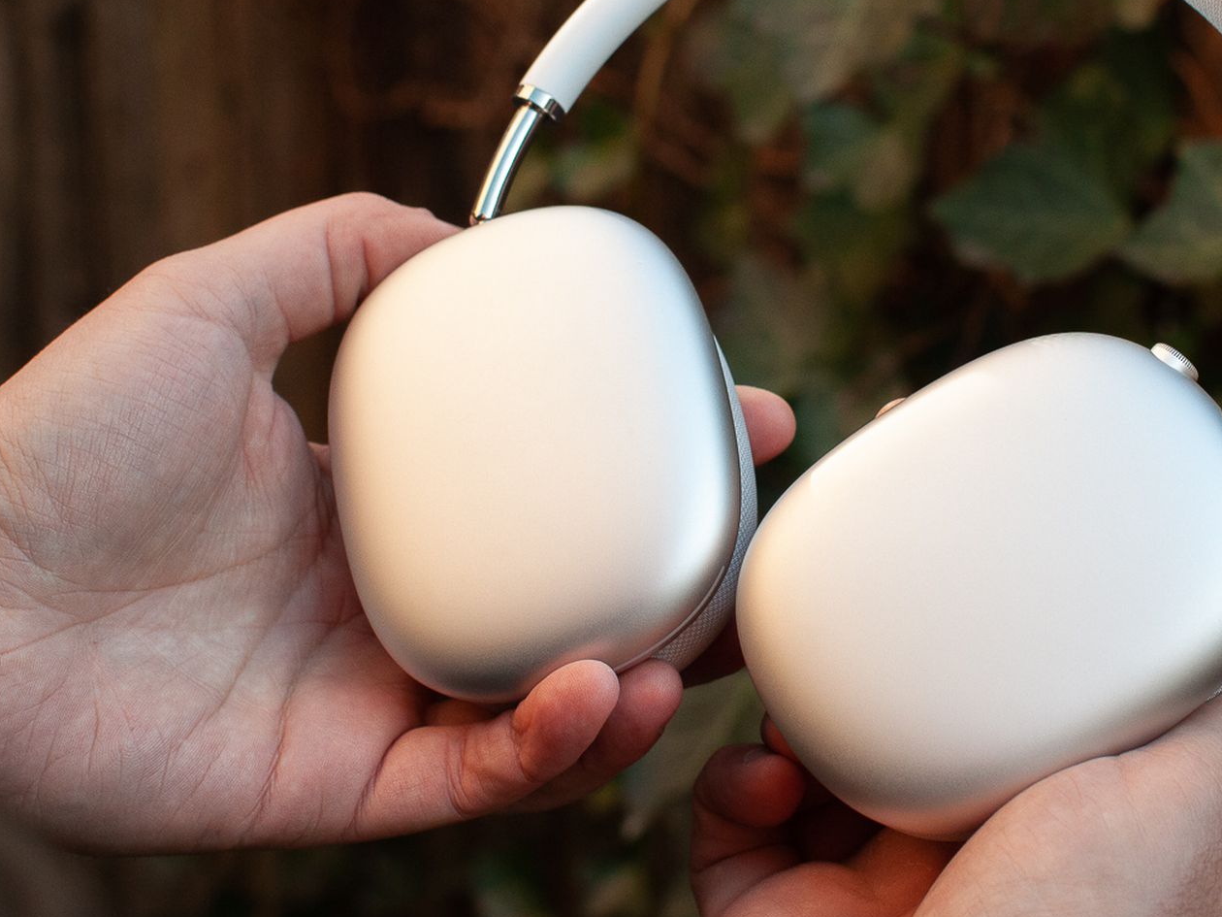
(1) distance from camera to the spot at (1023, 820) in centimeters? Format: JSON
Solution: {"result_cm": 29.4}
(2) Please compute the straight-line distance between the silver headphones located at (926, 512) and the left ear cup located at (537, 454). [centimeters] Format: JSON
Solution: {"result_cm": 6.9}
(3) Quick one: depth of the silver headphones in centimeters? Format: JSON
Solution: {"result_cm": 30.8}
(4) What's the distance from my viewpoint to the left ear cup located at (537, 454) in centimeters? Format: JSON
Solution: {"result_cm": 32.4}
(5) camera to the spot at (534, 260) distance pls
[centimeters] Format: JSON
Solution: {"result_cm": 34.4}
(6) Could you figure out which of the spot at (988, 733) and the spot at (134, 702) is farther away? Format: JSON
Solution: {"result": "spot at (134, 702)"}
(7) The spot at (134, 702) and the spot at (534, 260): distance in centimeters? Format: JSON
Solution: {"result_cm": 12.8}
